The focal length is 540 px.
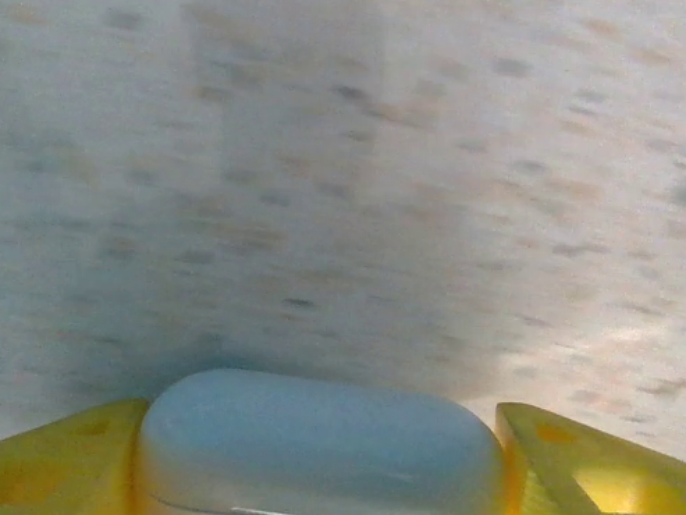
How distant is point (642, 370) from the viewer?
0.107 metres

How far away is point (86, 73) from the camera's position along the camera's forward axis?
0.079 m

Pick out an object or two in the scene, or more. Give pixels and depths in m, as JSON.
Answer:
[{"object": "white charging case", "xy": [320, 446], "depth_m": 0.073}]

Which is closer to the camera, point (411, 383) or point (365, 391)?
point (365, 391)

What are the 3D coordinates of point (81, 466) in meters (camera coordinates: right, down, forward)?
(-0.033, 0.026, 0.066)

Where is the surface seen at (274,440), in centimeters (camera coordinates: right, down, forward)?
(-0.9, 2.4, 7.2)

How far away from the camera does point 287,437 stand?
0.073 metres

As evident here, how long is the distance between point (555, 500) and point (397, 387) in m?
0.042

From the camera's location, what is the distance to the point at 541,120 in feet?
0.291

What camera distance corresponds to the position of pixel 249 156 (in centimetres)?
8.6

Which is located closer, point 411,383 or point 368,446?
point 368,446

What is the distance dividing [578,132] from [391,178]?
0.104ft

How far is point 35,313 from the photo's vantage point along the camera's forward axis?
0.298 ft

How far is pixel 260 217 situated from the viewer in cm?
8.9

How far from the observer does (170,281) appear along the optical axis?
0.091 m

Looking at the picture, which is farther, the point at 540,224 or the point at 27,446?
the point at 540,224

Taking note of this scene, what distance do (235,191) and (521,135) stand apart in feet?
0.156

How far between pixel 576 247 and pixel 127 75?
0.263ft
